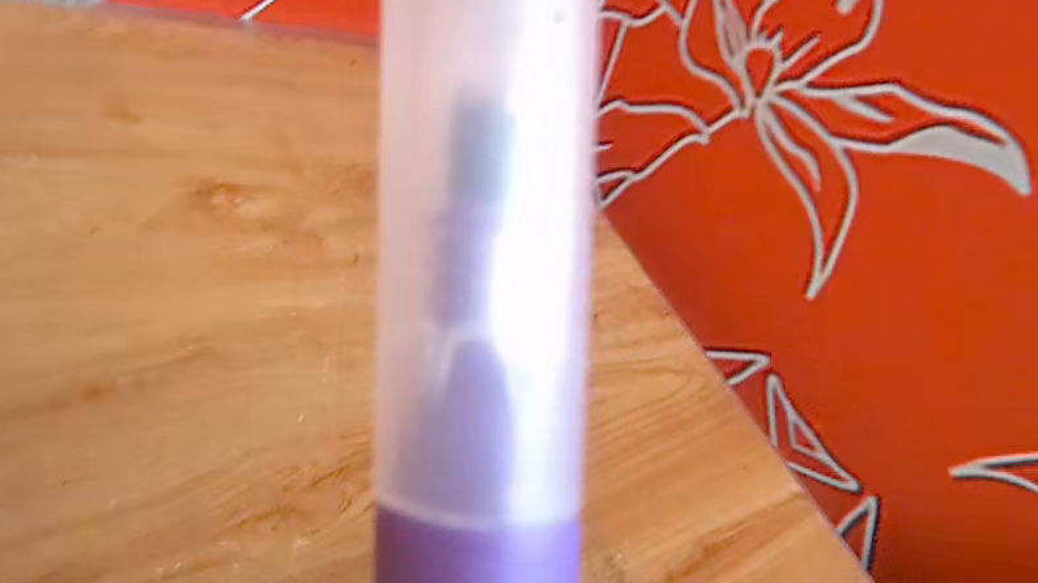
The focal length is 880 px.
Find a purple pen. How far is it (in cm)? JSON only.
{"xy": [485, 52], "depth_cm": 5.9}
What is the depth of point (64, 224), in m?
0.441
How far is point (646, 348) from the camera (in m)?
0.667
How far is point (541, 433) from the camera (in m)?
0.062
